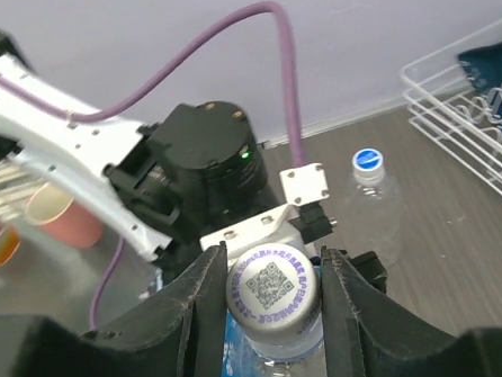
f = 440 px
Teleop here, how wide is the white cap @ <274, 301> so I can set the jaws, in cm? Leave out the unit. 2.7
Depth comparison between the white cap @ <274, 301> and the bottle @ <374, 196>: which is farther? bottle
